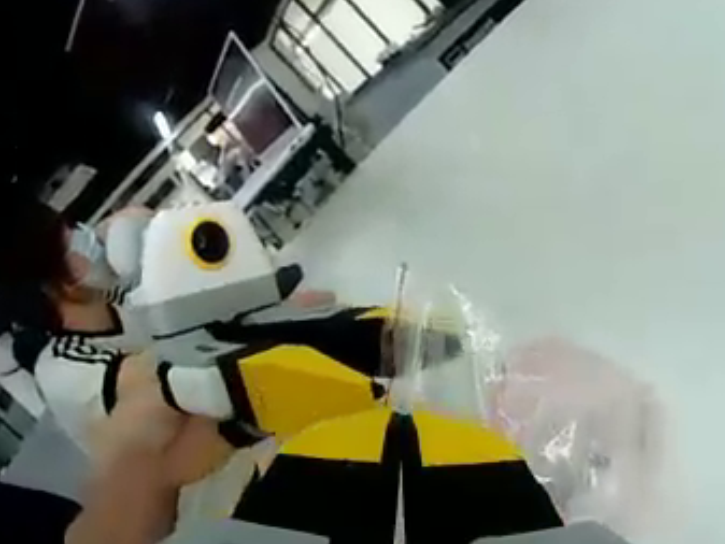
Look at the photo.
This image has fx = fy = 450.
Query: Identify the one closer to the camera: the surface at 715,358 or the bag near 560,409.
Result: The surface at 715,358
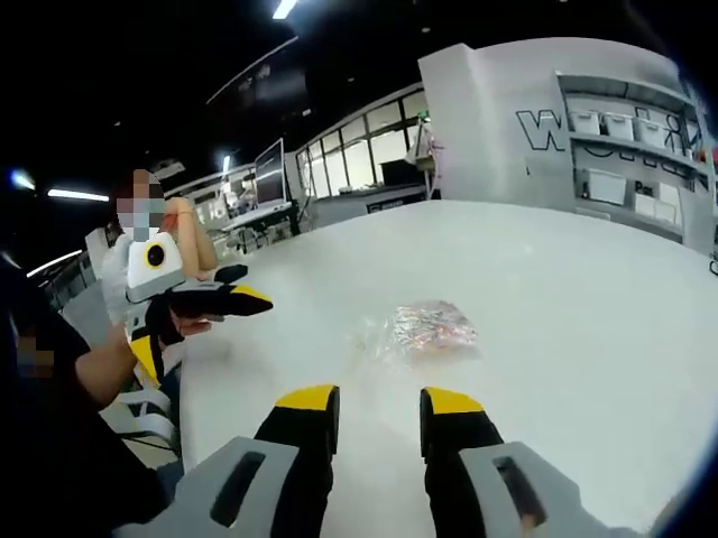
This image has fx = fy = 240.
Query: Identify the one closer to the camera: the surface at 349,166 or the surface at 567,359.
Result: The surface at 567,359
